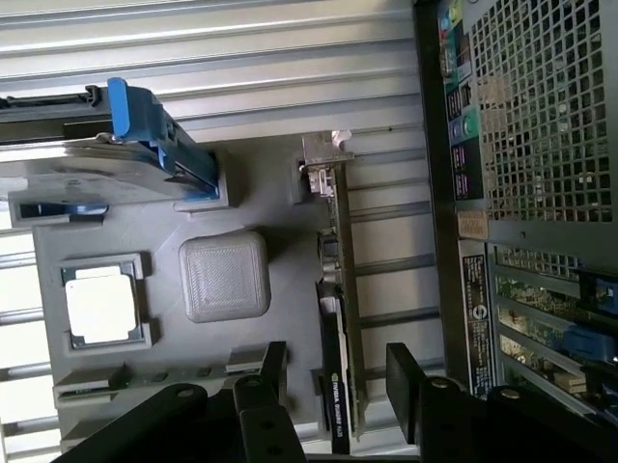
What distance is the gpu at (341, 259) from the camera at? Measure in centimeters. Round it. 19 cm
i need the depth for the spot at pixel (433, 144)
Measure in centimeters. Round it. 26 cm
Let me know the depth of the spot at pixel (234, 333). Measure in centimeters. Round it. 27 cm
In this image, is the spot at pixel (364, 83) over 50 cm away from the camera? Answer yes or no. no
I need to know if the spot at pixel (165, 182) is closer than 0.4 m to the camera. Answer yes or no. yes
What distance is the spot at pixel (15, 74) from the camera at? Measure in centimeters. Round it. 26 cm
